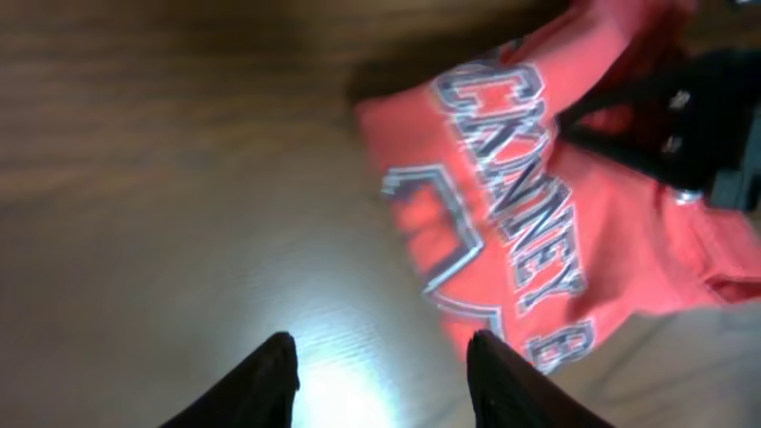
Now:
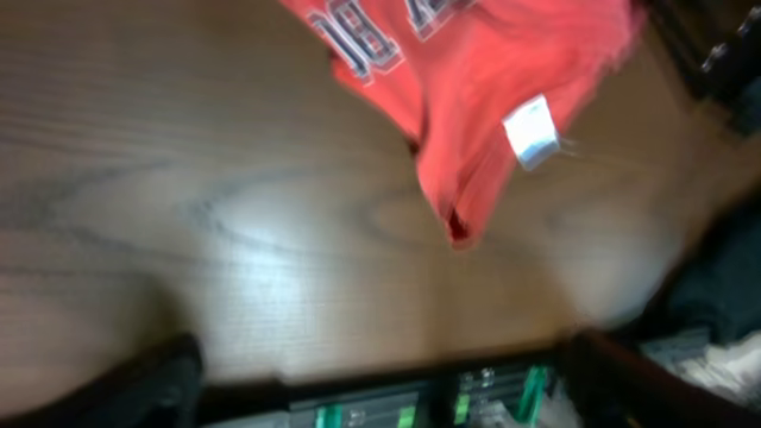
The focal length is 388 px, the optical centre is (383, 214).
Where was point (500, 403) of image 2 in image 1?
out of view
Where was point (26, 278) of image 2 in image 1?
out of view
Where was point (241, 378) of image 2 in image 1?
out of view
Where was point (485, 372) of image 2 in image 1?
out of view
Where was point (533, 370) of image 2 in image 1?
out of view
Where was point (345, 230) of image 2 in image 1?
out of view
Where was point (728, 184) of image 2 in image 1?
out of view
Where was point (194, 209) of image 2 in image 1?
out of view
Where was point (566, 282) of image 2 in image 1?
out of view
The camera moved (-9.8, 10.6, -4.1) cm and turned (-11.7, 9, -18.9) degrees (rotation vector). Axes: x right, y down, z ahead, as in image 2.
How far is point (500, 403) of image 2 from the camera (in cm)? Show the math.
Same point in image 1: out of view, so can't triangulate
Estimated depth ≈ 42.1 cm
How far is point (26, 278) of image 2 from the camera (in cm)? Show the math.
Same point in image 1: out of view, so can't triangulate
Estimated depth ≈ 23.5 cm
